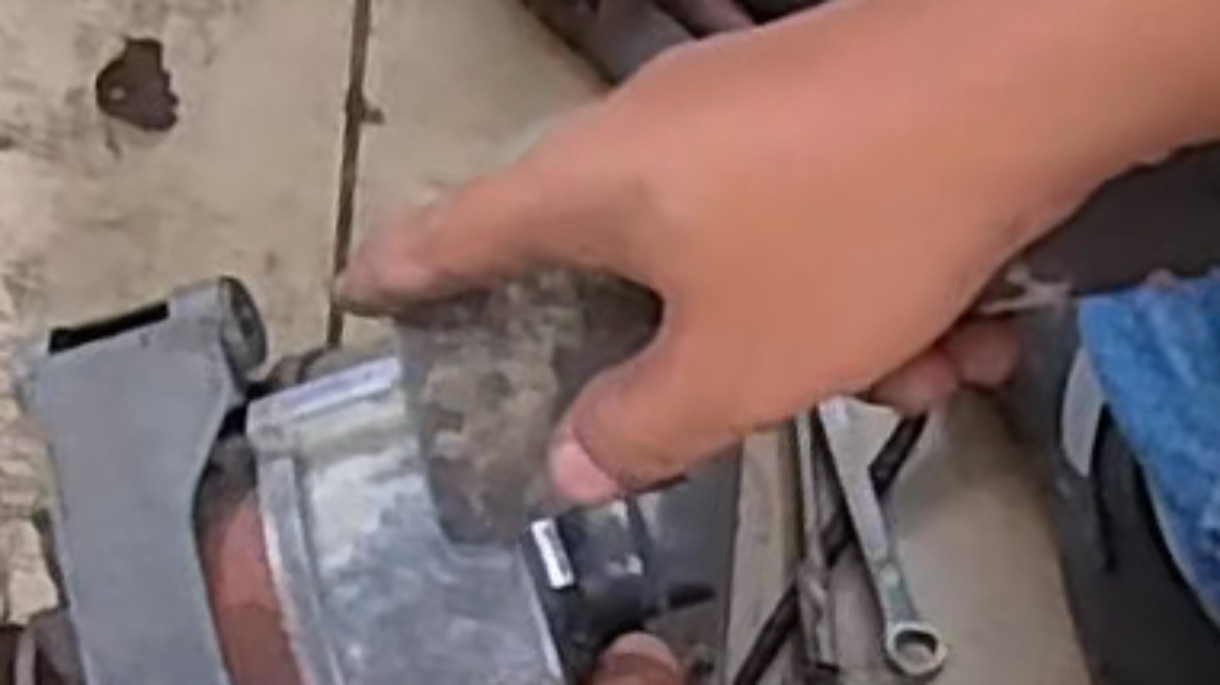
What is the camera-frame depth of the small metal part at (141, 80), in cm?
72.3
